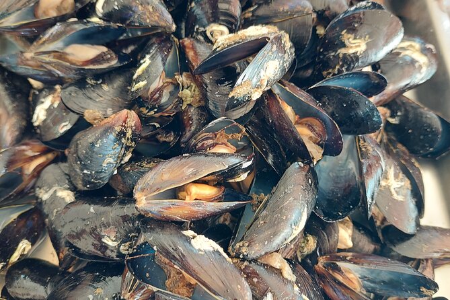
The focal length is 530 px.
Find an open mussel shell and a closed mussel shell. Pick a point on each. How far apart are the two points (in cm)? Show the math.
Open mussel shell: pixel (375, 275), depth ≈ 29.6 cm
Closed mussel shell: pixel (102, 149), depth ≈ 28.0 cm
Gap in the image plane ≈ 16.5 cm
Depth gap = 29.6 - 28.0 = 1.6 cm
Distance = √(gap in the image plane² + depth gap²) = √(16.5² + 1.6²) = 16.6 cm
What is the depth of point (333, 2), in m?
0.33
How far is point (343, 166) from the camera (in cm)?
30.4
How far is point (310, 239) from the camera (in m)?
0.30
